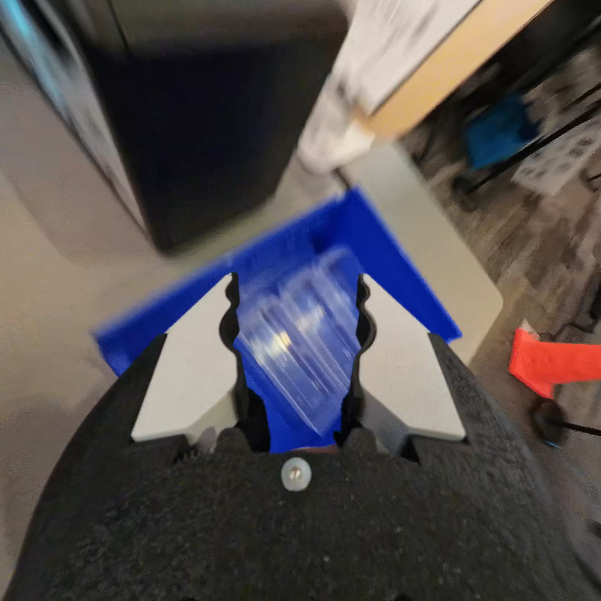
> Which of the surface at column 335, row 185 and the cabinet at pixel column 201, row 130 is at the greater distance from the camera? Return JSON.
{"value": "surface at column 335, row 185"}
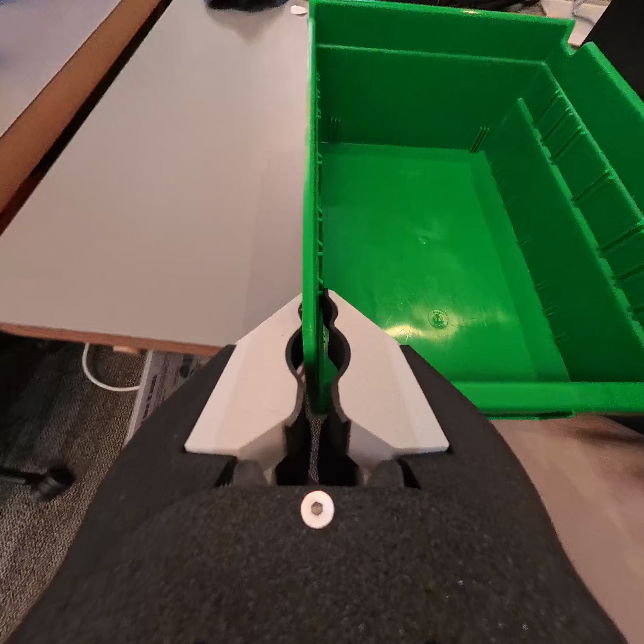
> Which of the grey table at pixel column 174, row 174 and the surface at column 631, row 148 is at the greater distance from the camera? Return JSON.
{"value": "grey table at pixel column 174, row 174"}
